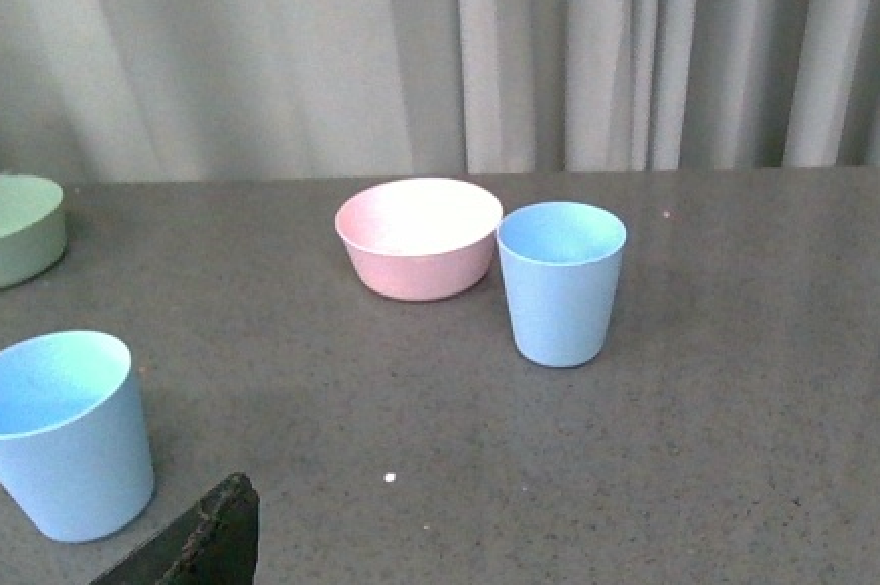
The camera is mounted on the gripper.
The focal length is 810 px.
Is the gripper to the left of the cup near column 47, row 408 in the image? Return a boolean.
false
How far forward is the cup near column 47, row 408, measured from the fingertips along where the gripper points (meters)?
0.240
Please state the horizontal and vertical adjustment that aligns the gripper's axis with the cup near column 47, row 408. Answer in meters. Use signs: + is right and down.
-0.242, 0.168
